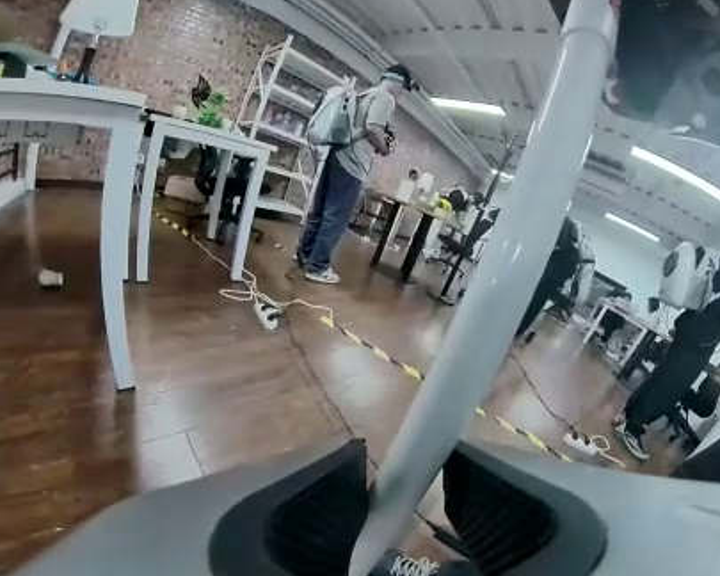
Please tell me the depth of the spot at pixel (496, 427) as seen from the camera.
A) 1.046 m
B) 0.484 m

A

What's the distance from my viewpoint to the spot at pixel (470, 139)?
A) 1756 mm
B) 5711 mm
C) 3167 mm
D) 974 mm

B

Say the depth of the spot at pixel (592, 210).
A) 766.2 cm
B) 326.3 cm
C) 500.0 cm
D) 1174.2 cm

C

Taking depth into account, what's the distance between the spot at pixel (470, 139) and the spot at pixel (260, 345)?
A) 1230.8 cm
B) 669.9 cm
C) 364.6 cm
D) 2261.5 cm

B

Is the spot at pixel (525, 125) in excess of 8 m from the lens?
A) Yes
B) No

B

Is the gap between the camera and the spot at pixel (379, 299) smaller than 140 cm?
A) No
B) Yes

A

